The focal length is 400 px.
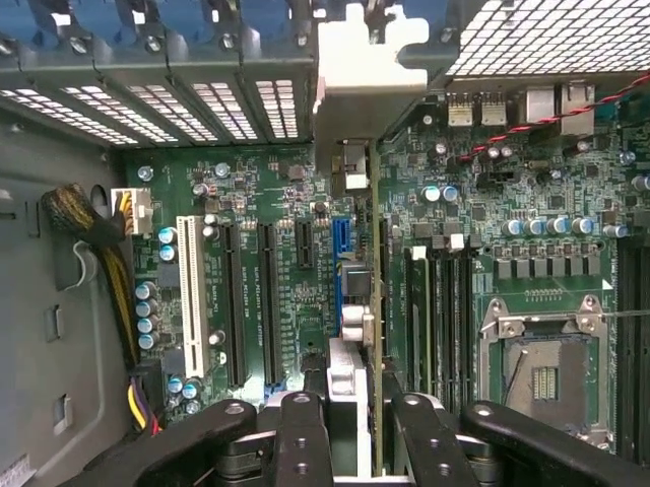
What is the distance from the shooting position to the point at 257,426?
0.104 metres

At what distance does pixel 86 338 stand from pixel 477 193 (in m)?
0.215

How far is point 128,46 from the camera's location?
0.108m

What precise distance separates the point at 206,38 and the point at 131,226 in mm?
118

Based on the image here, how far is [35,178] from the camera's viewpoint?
0.506 ft

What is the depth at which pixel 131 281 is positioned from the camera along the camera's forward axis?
21.7 centimetres

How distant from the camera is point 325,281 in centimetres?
22.4

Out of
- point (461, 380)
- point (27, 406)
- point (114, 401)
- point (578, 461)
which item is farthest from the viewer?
point (461, 380)

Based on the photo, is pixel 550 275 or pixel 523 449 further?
pixel 550 275

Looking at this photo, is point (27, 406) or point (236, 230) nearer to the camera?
point (27, 406)

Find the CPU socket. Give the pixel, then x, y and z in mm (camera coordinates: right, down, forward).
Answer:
(544, 370), at (128, 71, 230)

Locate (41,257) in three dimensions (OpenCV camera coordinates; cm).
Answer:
(-11.2, 0.3, 15.7)

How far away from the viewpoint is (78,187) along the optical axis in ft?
0.514

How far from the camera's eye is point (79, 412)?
177 mm

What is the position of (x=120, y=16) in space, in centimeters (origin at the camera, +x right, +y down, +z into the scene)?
(-5.1, -5.8, 9.8)

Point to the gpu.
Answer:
(373, 303)

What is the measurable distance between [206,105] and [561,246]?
0.203 meters

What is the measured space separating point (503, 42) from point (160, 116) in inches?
5.34

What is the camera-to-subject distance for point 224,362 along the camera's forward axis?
22.3cm
